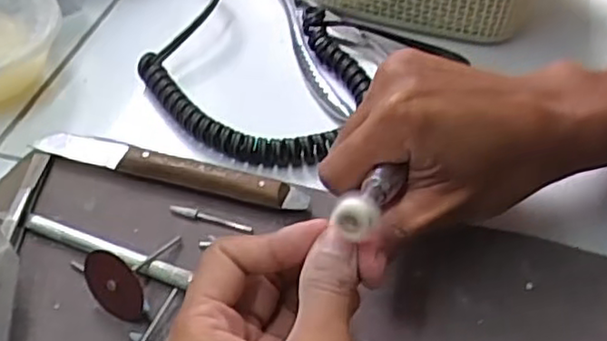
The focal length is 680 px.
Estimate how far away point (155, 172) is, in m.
0.352
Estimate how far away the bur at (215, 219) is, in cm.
34.1
